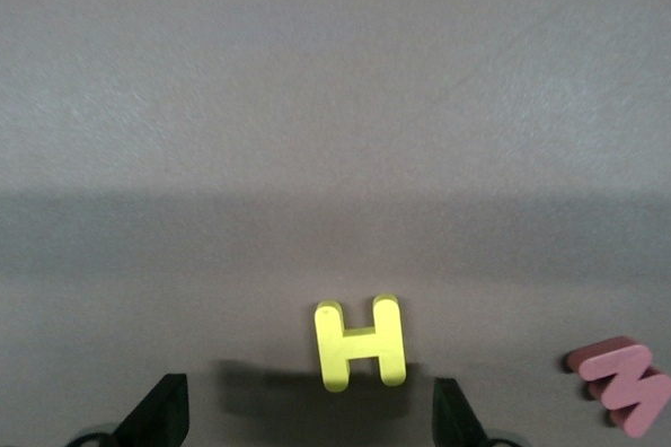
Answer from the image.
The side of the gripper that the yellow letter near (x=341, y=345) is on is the right.
